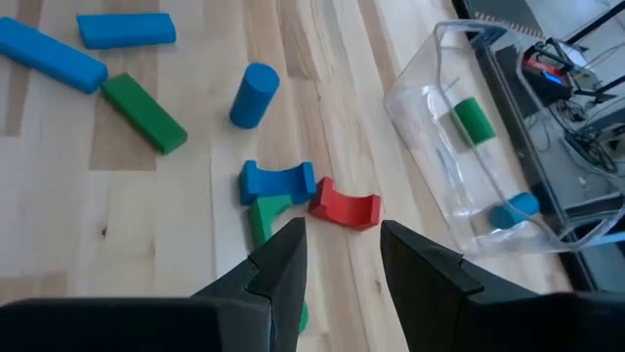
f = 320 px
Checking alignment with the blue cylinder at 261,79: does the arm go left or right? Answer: Left, I think.
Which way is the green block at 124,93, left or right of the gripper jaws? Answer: I'm going with left.
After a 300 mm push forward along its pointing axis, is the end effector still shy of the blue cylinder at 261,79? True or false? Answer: False
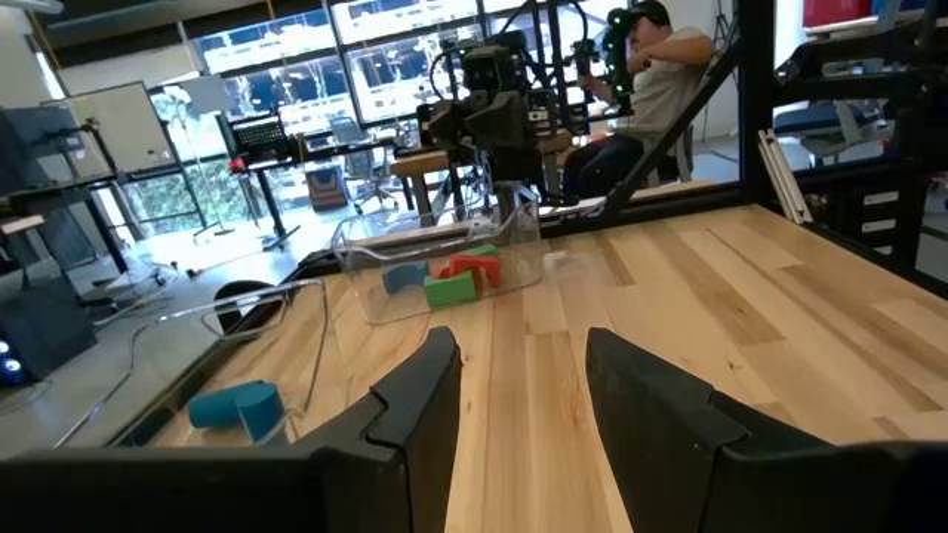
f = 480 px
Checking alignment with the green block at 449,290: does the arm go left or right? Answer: Left, I think.
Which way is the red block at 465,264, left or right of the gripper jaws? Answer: I'm going with left.
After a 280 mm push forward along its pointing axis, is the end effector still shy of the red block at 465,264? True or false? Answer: True
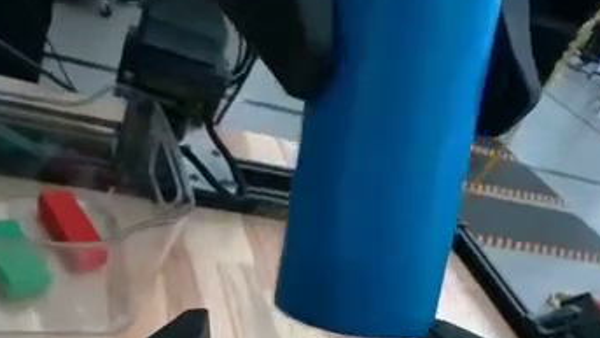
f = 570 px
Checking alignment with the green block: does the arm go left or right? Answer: Left, I think.
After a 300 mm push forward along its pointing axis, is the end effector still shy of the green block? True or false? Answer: False
